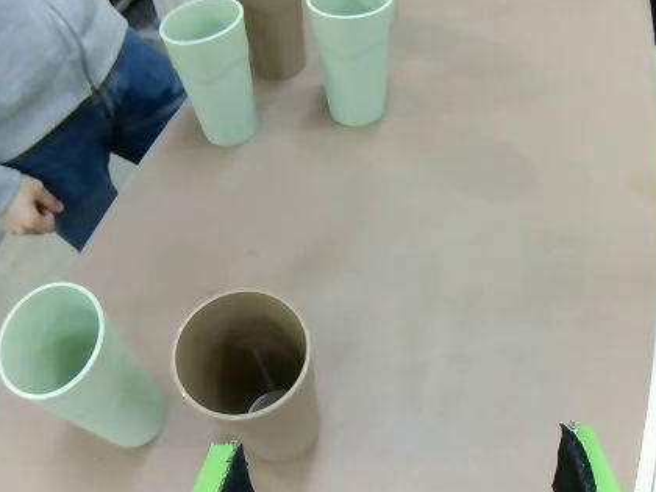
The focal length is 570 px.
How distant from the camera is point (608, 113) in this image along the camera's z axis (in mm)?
653

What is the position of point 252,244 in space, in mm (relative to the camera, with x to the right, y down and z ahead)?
(-78, -2, 578)

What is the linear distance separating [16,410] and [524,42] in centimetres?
78.1

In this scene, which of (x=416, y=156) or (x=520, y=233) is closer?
(x=520, y=233)

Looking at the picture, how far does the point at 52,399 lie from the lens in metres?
0.327

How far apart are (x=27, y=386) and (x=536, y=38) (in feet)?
2.485

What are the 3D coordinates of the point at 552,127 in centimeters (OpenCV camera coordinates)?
(27.0, -14.7, 64.2)

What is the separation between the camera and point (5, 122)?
68.1cm

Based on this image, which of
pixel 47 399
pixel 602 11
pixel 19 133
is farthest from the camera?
pixel 602 11

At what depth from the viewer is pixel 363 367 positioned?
0.493m

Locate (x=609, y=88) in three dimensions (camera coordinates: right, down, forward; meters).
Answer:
(0.375, -0.217, 0.679)

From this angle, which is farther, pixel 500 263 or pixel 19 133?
pixel 19 133

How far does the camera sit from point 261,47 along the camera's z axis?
68.2cm

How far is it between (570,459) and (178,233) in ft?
1.733

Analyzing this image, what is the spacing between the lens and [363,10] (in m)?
0.591

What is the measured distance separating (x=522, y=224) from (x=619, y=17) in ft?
1.587

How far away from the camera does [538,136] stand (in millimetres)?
634

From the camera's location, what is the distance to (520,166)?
24.00 inches

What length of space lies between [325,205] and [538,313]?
0.800 ft

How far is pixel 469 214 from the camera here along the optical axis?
0.577 metres

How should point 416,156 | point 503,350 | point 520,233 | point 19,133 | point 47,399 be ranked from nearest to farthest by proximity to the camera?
point 47,399
point 503,350
point 520,233
point 416,156
point 19,133

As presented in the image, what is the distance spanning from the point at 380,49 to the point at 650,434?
1.724 feet

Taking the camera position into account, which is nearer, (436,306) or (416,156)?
(436,306)
